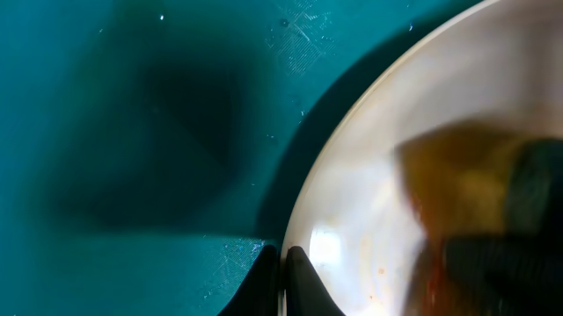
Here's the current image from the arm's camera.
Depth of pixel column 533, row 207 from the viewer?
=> 10.3 centimetres
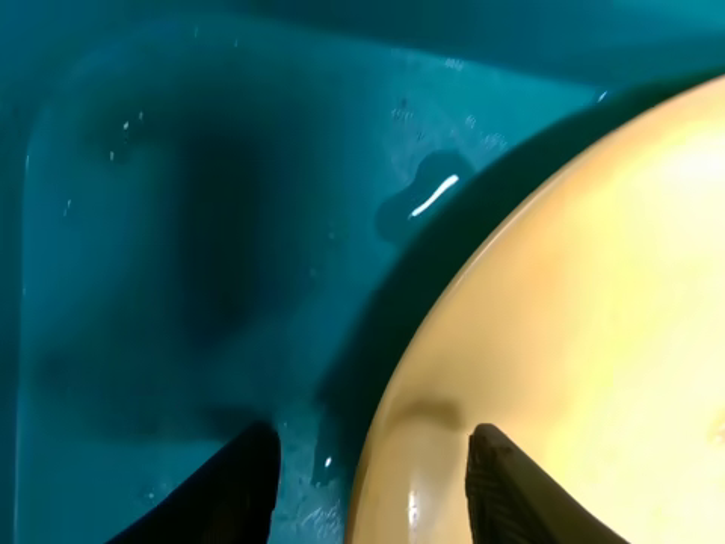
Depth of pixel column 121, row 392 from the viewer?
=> 9.9 centimetres
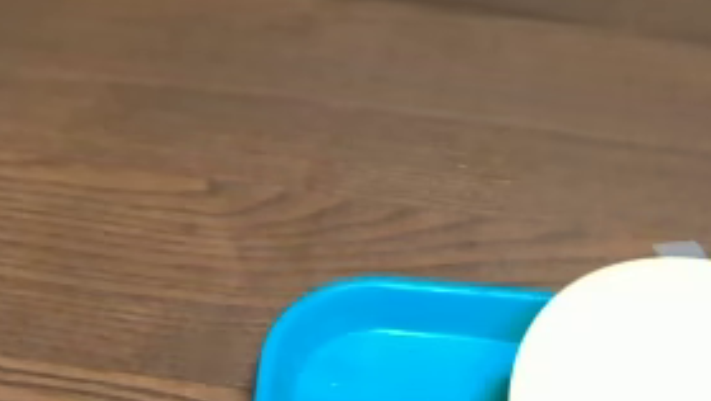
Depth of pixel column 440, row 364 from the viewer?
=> 32.5 centimetres
